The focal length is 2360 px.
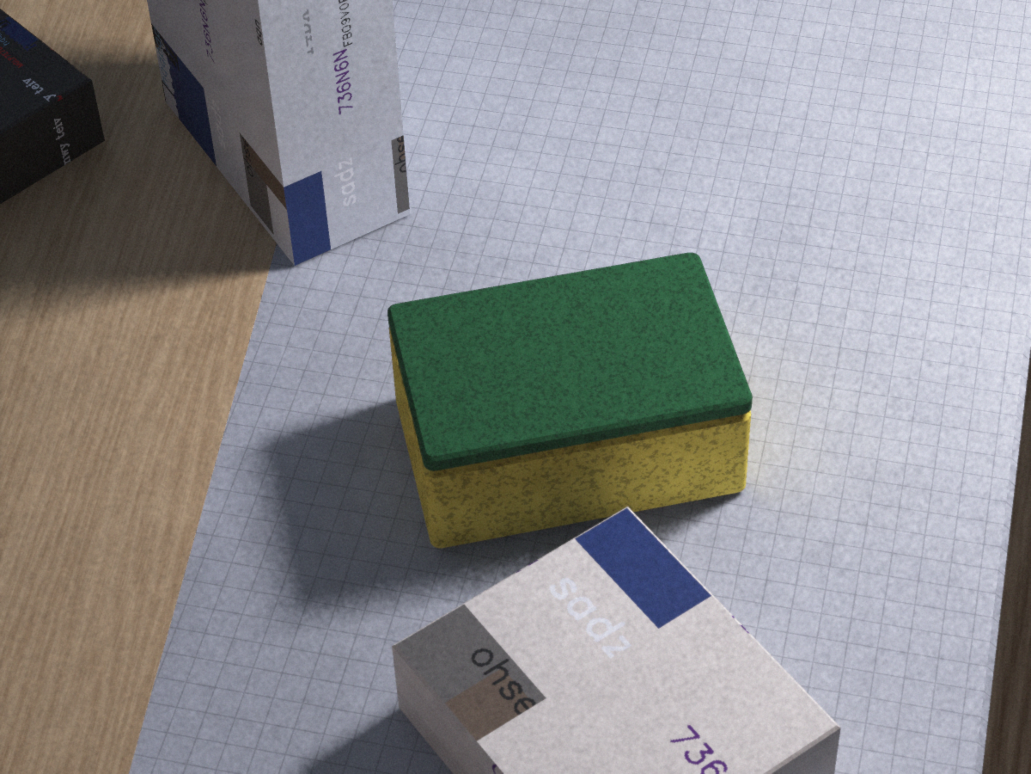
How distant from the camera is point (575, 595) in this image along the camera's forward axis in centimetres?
60.8

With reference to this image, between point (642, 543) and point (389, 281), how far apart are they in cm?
14.8

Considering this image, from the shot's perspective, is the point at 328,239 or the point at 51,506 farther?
the point at 328,239

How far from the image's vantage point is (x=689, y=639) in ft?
1.96

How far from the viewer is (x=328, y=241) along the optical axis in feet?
2.40

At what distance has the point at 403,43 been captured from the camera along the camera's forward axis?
0.80m

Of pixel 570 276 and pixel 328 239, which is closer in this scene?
pixel 570 276

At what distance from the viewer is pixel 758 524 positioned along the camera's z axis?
660 mm

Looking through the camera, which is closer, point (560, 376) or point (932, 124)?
point (560, 376)

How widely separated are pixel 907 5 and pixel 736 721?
1.042ft

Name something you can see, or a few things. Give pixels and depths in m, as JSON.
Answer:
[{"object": "sponge", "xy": [569, 398], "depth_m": 0.638}]

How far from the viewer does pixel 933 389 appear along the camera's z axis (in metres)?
0.69

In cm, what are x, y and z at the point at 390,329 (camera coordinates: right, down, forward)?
(-3.5, -1.6, 66.2)

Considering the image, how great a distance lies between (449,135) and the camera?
76.8 cm

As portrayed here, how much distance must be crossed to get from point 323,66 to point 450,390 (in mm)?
108

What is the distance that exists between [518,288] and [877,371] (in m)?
0.11

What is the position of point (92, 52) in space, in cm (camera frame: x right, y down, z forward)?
(-14.3, -11.3, 79.9)

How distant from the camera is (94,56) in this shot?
2.618 feet
